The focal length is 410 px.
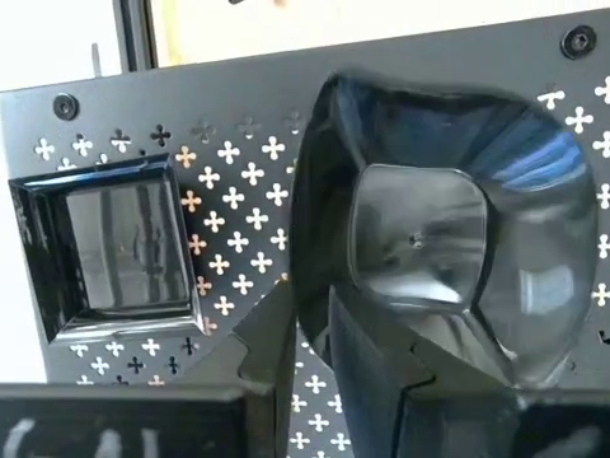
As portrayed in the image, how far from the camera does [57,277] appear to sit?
0.15m

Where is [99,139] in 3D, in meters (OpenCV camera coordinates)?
(-0.076, -0.033, 0.148)

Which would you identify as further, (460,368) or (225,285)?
(225,285)

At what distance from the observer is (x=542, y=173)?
0.13m

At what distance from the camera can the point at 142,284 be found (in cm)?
15.3

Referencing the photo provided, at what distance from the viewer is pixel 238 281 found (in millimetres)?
151

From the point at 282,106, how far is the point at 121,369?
12.0 cm

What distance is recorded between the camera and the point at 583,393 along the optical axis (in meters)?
0.04

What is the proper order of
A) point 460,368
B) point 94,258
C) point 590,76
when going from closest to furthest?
point 460,368 → point 590,76 → point 94,258

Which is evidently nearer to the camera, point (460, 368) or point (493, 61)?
point (460, 368)

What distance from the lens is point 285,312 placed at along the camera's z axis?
0.278 feet

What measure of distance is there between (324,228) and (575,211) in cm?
7.9

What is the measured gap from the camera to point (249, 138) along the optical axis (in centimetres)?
14.3

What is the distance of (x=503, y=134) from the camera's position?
13.3 cm

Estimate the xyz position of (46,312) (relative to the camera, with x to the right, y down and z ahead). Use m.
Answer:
(-0.098, 0.032, 0.149)

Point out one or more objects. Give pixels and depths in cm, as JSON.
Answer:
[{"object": "glossy black scalloped mini plate", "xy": [469, 255], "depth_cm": 13.9}, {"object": "square black dish", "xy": [109, 249], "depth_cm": 15.1}]

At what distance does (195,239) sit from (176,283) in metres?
0.02

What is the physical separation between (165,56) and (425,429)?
0.999 ft
